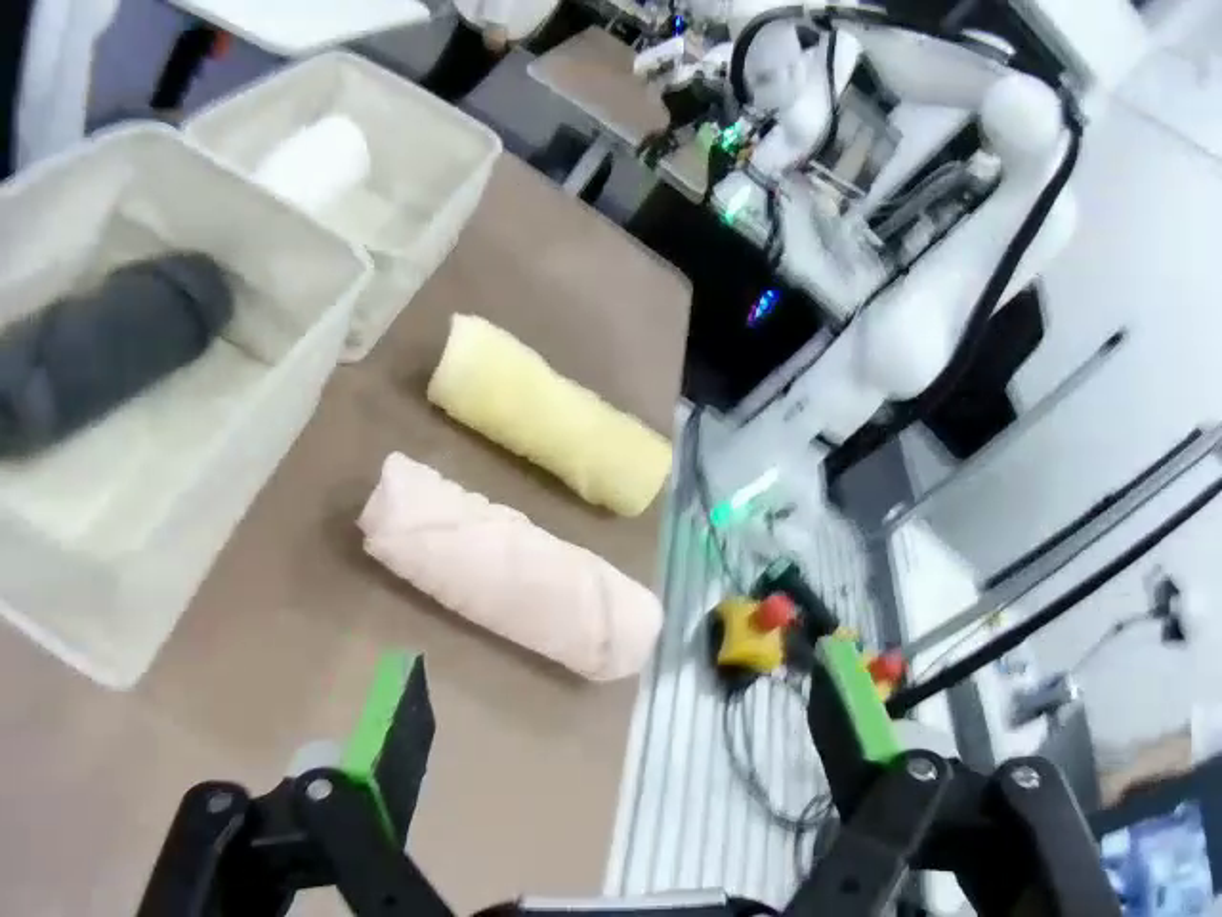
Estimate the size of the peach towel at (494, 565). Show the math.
True size ≈ 20.8 cm
Edges: (369, 503), (652, 645)
Size in the image = √((652 - 369)² + (645 - 503)²) = 317 px
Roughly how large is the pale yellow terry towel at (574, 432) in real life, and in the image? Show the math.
True size ≈ 20.9 cm
Edges: (444, 352), (662, 487)
Size in the image = √((662 - 444)² + (487 - 352)²) = 256 px
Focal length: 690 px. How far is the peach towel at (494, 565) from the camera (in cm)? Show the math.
Depth = focal length × true size / size in the image = 690 × 20.8 / 317 = 45.3 cm
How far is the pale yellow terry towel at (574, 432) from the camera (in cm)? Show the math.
Depth = focal length × true size / size in the image = 690 × 20.9 / 256 = 56.3 cm
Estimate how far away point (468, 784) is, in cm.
38.8
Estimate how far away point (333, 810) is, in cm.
8.7
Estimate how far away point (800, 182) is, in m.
2.535
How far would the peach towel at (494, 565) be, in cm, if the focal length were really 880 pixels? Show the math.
Depth = focal length × true size / size in the image = 880 × 20.8 / 317 = 57.7 cm
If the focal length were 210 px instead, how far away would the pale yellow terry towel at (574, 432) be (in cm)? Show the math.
Depth = focal length × true size / size in the image = 210 × 20.9 / 256 = 17.1 cm
